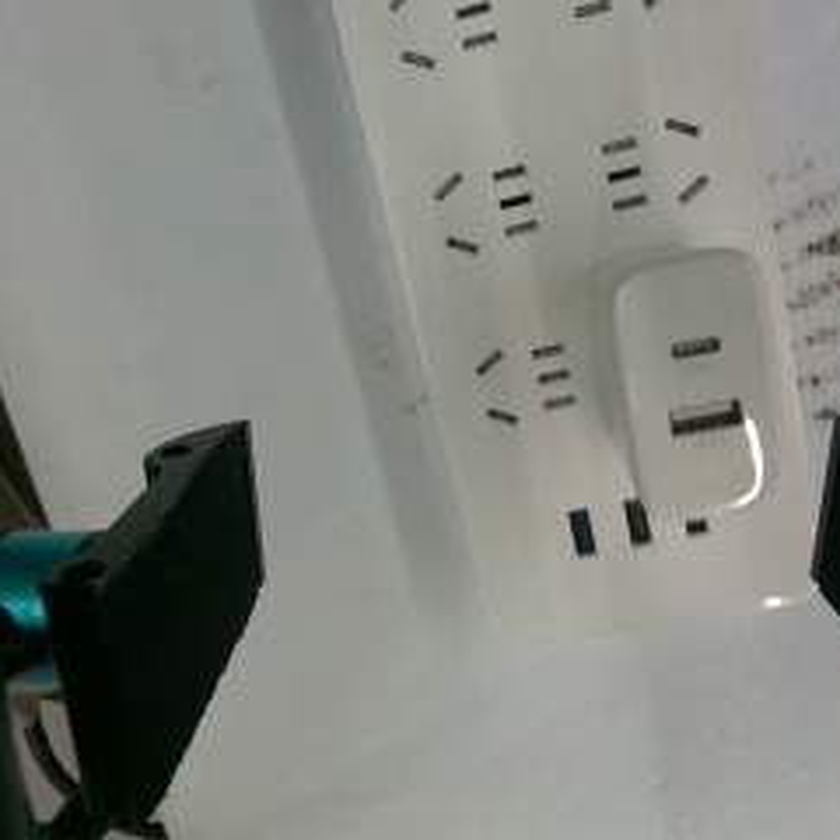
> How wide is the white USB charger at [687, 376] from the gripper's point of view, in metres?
0.032 m
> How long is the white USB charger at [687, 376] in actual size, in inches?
2.3 in
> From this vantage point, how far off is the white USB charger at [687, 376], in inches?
6.8 in
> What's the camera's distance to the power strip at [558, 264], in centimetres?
17.8 cm
